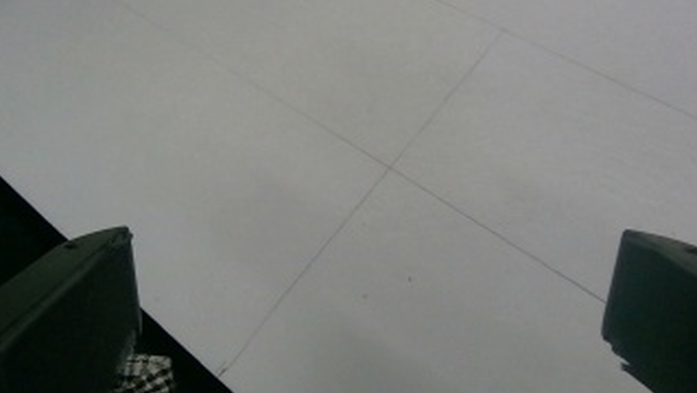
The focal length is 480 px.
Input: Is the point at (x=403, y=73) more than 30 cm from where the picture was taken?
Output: no
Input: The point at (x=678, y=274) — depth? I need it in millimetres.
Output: approx. 79 mm
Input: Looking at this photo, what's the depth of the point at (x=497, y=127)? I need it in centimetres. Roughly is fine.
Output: approx. 21 cm
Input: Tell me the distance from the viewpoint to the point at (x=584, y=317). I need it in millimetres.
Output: approx. 175 mm
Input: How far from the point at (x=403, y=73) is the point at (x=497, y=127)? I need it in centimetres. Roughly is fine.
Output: approx. 5 cm
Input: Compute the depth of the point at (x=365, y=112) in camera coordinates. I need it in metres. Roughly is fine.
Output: approx. 0.22 m
